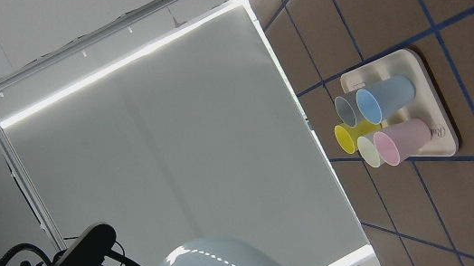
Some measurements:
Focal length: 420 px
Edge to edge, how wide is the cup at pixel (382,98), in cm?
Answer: approximately 6.4 cm
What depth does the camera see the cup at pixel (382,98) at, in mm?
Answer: approximately 791 mm
